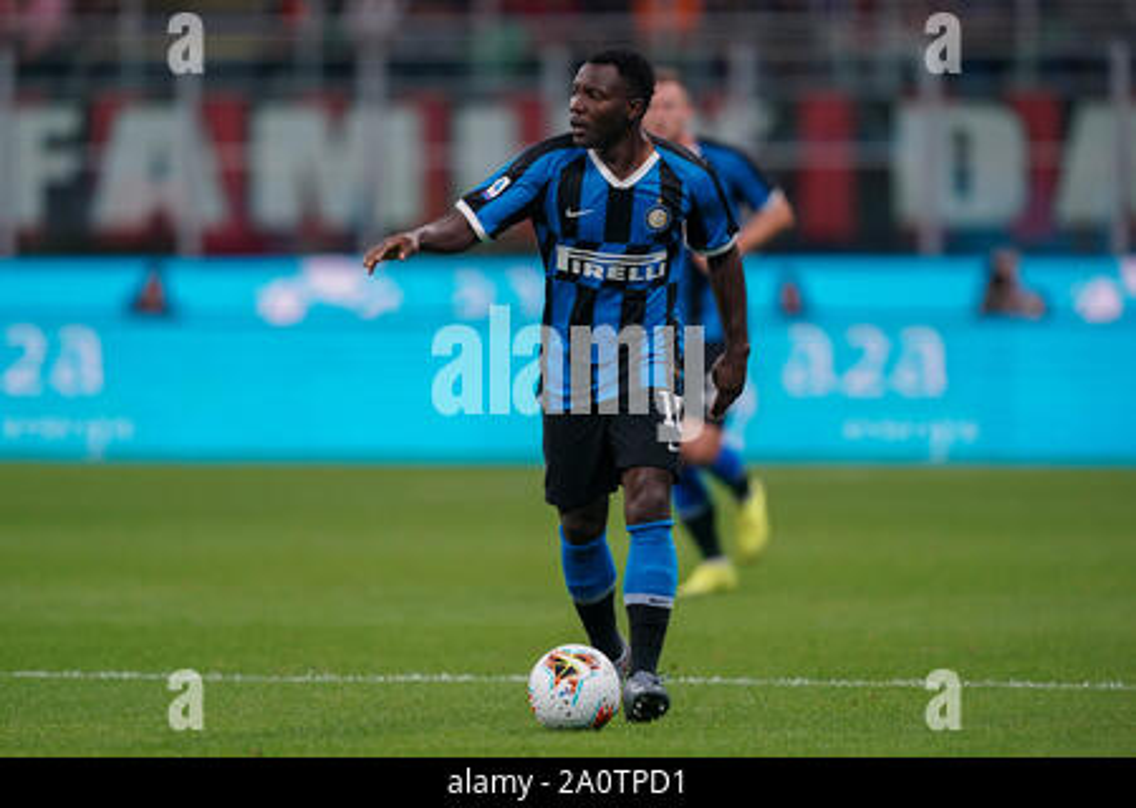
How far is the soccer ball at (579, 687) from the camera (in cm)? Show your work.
Opposite edges: (526, 688), (621, 688)
Real size ≈ 29.2 cm
Size in pixels = 621 − 526 = 95 px
Focal length ≈ 4360 px
Distance = focal length × real size / size in pixels = 4360 × 29.2 / 95 = 1340.1 cm
